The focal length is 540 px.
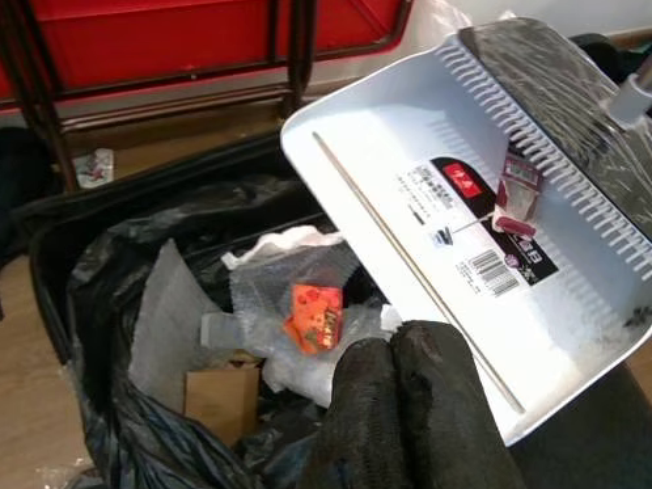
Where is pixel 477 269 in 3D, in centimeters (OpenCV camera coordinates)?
(10.7, 1.8, 37.1)

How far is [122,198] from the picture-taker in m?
0.609

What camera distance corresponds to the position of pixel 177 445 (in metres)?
0.510

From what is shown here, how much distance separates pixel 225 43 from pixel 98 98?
21.3 centimetres

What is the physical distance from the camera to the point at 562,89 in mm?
380

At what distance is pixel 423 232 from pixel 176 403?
1.239 ft

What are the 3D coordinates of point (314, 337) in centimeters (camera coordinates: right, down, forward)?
(-1.4, 12.0, 68.2)

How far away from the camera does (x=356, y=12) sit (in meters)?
0.901

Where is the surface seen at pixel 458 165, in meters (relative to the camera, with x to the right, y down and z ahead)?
(0.105, -0.062, 0.417)

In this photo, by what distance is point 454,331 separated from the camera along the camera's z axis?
8.8 centimetres

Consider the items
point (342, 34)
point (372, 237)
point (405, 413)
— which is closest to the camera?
point (405, 413)

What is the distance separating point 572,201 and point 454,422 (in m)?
0.322

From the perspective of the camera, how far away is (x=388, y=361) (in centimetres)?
8.5

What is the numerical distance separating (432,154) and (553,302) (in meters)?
0.148

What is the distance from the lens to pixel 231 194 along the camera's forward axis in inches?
25.77

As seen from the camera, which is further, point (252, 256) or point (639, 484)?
point (639, 484)

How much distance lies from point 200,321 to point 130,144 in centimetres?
52.7

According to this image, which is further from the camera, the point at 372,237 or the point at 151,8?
the point at 151,8

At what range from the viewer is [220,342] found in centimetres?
67.1

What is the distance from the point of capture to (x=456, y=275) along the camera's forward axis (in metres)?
0.367

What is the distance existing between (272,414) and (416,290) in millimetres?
412

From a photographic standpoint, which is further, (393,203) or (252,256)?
(252,256)

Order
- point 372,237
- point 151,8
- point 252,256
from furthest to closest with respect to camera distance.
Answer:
point 151,8 → point 252,256 → point 372,237
